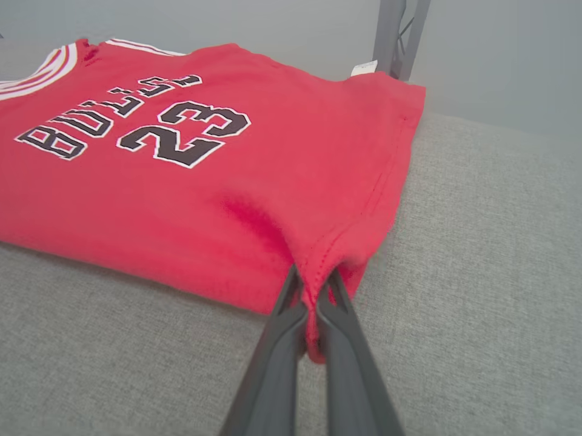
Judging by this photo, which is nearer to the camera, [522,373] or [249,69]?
[522,373]

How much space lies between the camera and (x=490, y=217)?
0.197 metres

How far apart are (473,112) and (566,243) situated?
0.419 m

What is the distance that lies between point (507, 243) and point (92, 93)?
1.209 feet

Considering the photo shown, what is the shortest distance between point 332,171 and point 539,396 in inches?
6.87

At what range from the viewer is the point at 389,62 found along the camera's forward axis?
52.2 centimetres

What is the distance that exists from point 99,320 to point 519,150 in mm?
331

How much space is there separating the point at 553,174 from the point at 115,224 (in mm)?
320

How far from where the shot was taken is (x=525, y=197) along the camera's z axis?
209 millimetres

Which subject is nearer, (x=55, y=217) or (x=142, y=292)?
(x=142, y=292)

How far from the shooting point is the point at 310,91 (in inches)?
11.71

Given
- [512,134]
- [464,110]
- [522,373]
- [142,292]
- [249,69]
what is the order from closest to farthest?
[522,373] < [142,292] < [512,134] < [249,69] < [464,110]

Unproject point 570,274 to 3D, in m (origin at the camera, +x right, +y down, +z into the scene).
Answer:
(0.170, 0.034, 0.167)

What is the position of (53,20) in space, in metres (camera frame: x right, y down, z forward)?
(-0.546, -0.454, 0.726)

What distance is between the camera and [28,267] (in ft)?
0.616

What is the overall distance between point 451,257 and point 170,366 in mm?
168

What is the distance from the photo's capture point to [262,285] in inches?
5.90

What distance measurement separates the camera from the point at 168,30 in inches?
25.12

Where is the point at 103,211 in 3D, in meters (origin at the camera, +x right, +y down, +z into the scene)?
(-0.116, -0.004, 0.192)

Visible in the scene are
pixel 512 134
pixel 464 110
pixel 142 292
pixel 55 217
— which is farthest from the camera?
pixel 464 110

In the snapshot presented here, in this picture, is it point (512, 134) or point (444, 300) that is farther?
point (512, 134)

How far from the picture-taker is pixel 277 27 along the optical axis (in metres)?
0.550

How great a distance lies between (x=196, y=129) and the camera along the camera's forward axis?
0.830 feet
